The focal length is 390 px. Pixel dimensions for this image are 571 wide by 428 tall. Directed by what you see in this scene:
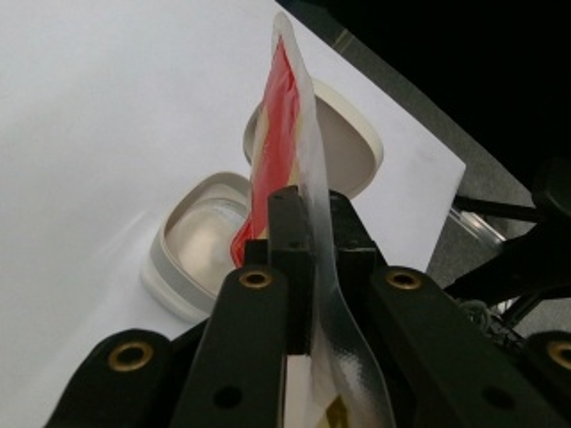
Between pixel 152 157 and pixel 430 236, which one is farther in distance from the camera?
pixel 430 236

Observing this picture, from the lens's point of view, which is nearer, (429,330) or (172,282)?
(429,330)

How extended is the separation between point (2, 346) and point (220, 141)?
0.233m

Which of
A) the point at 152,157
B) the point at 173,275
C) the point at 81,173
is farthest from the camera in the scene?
the point at 152,157

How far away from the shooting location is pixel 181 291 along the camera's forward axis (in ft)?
0.741

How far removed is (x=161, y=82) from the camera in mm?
359

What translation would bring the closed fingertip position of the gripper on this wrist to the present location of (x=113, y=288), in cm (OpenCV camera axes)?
(-13.3, 5.3, 17.0)

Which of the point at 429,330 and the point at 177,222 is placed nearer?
the point at 429,330

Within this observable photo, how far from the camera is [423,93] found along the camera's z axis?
137.4cm

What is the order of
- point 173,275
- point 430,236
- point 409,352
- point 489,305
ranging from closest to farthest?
point 409,352, point 173,275, point 430,236, point 489,305

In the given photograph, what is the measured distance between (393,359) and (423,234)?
1.280 feet

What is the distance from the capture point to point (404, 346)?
61 mm

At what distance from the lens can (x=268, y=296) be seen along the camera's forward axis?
0.071 m

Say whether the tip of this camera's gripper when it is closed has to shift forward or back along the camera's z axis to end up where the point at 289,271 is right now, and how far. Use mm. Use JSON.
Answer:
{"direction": "back", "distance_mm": 27}

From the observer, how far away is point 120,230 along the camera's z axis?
0.978 ft

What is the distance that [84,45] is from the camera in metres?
0.339

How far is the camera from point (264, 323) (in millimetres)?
64

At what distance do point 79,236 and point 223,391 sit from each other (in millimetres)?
275

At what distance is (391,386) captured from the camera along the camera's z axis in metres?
0.066

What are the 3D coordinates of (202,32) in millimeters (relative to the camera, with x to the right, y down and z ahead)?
(-87, -189, 400)

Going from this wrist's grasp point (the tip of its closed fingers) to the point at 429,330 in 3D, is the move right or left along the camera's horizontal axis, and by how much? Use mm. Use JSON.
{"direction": "right", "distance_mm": 18}

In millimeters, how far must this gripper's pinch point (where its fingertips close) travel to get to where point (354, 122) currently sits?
100

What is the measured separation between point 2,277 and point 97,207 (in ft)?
0.259

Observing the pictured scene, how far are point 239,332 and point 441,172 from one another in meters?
0.468

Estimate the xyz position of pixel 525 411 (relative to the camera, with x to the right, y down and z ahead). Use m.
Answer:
(0.029, 0.024, 0.049)

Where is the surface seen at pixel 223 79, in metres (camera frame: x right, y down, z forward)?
(-0.063, -0.137, 0.391)

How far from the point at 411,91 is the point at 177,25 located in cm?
119.5
